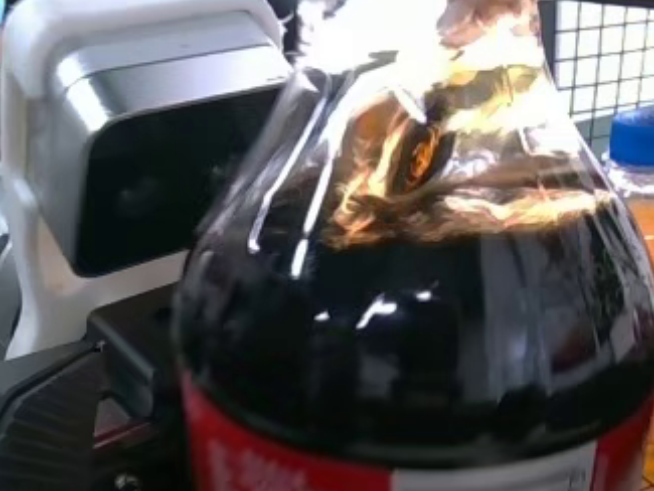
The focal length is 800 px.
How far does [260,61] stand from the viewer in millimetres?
135

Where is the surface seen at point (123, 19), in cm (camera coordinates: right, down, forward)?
(-3.2, -3.6, 12.8)

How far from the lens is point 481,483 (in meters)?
0.076

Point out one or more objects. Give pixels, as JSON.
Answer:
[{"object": "bottle", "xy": [423, 423]}]

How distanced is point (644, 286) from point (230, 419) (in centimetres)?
4.9

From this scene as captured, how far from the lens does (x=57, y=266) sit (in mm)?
141

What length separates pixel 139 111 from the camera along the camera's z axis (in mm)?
120

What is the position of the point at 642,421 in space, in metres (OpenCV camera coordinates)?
(0.036, 0.020, 0.088)

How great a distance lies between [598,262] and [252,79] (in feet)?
0.222

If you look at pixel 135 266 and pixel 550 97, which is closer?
pixel 550 97

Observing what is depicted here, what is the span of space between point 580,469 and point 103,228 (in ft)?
0.276

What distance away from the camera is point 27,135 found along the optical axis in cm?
13.0

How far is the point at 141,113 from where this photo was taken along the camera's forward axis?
0.396 feet

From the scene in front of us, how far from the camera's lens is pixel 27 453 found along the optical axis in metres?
0.071

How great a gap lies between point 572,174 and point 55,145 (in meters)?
0.079

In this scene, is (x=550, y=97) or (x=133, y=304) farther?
(x=133, y=304)

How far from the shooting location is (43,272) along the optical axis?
0.462ft
